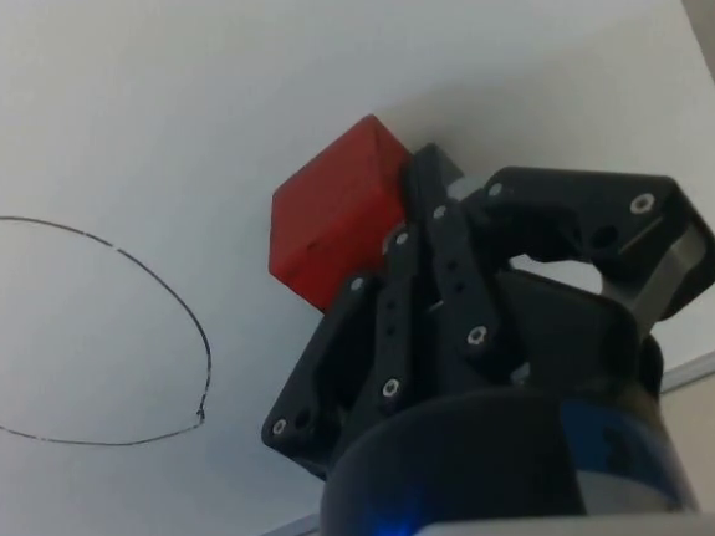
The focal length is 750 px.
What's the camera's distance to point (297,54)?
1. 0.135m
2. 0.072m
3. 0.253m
3. 0.253m
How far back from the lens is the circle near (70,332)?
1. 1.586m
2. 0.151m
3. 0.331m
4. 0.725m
3. 0.331m
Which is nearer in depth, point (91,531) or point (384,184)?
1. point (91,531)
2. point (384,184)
2. point (384,184)
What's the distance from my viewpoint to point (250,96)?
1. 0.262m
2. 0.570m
1. 0.262m
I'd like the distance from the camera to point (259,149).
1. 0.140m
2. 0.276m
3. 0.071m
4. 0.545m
2. 0.276m
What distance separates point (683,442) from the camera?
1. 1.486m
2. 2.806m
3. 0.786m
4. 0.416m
4. 0.416m
